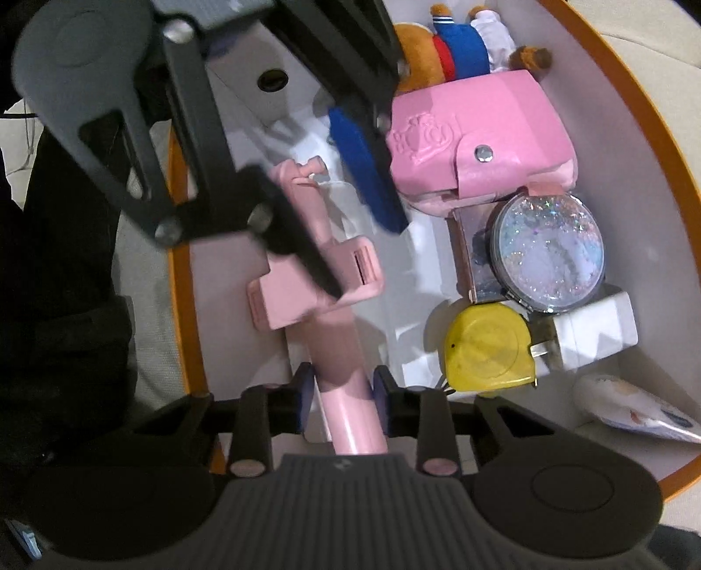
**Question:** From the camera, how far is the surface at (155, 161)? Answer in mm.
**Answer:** 73 mm.

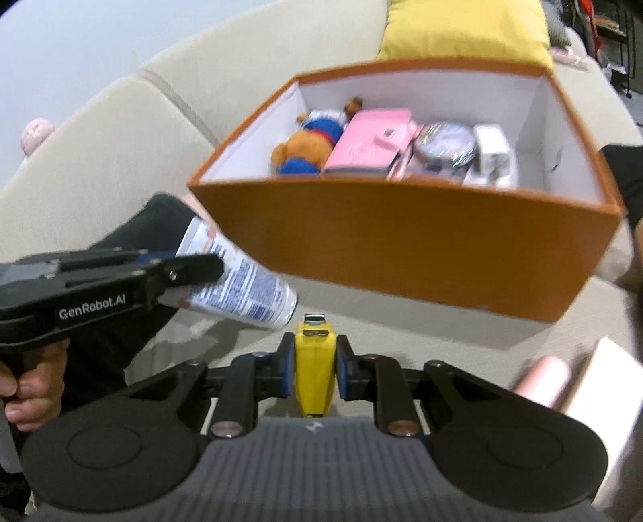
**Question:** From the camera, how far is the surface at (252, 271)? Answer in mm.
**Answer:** 212 mm.

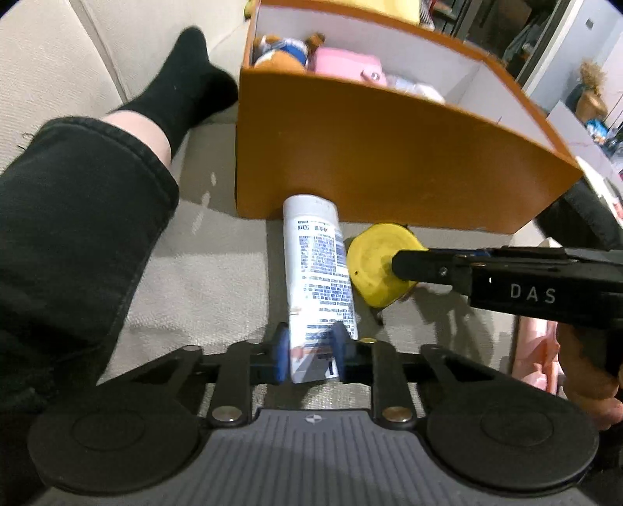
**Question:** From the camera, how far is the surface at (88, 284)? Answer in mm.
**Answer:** 116 mm.

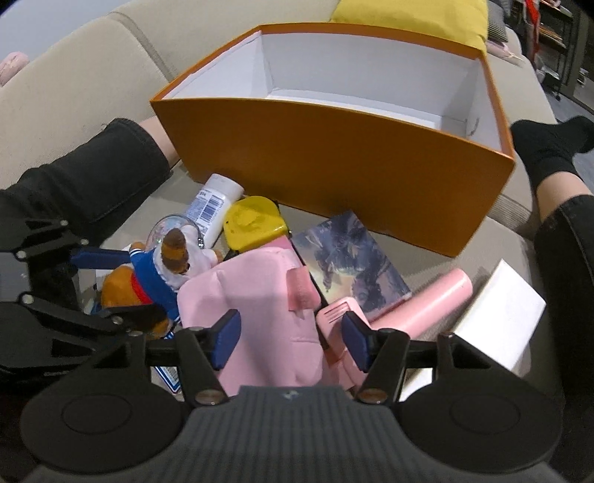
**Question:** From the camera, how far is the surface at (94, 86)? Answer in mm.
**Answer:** 296 mm.

